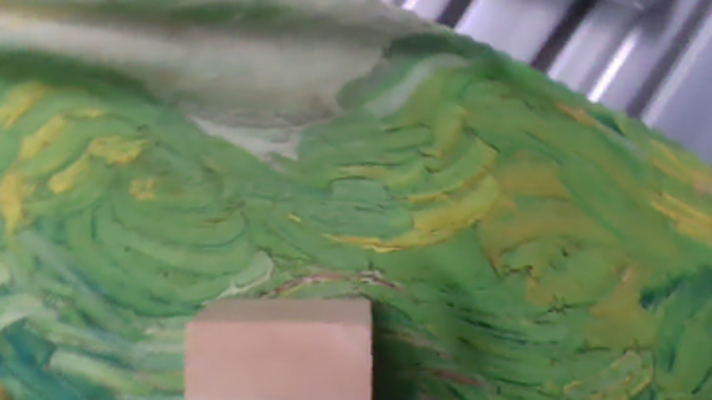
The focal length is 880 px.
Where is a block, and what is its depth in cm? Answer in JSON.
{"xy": [277, 352], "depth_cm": 28.3}
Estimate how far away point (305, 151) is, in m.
0.341
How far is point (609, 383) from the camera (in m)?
0.333
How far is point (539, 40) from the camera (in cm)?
34.0
